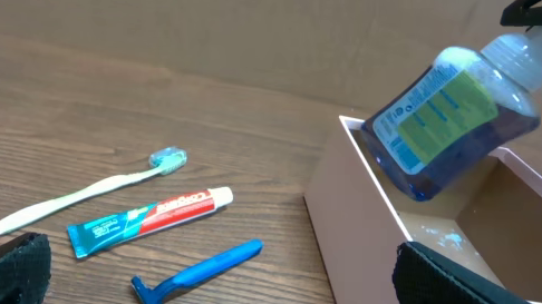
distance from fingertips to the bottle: 23 cm
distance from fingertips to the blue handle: 21 cm
